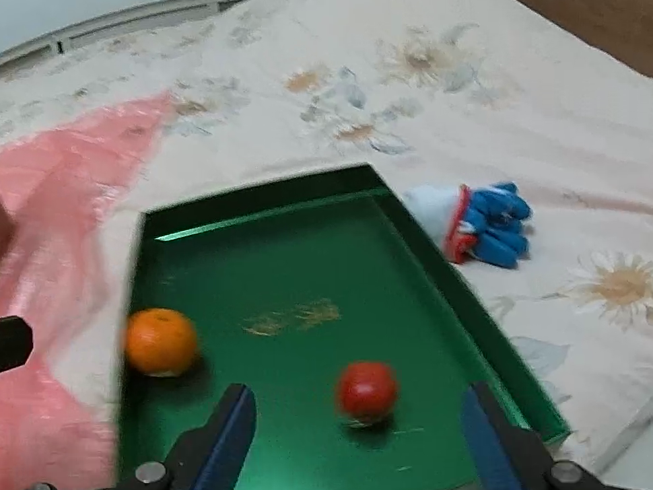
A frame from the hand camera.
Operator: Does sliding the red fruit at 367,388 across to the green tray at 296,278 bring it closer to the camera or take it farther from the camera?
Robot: Farther
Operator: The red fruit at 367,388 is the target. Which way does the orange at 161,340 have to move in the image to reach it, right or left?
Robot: Right
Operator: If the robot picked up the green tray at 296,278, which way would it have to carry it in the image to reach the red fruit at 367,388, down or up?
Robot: Down
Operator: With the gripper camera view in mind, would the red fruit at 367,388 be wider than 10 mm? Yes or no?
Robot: Yes
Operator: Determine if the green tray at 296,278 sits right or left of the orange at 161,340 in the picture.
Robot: Right
